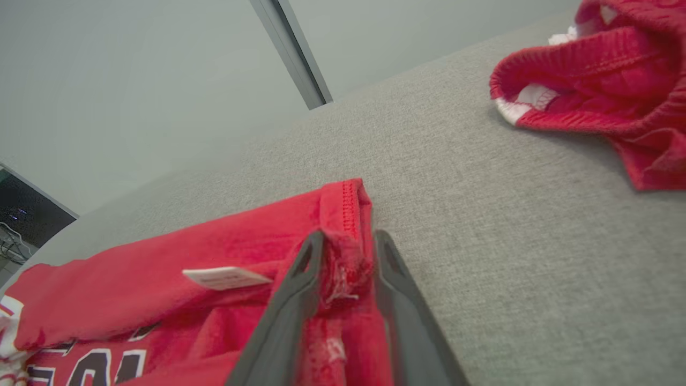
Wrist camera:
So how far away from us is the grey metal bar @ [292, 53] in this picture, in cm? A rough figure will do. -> The depth is 59 centimeters.
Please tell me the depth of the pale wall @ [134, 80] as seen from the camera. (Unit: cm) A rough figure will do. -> Roughly 63 centimeters from the viewpoint.
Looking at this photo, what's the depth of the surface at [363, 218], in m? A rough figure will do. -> It's 0.14 meters away.
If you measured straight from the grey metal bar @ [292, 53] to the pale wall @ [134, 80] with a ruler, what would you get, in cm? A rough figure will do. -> That's roughly 40 centimeters.
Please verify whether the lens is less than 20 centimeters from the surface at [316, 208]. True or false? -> true
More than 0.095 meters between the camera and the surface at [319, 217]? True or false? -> true
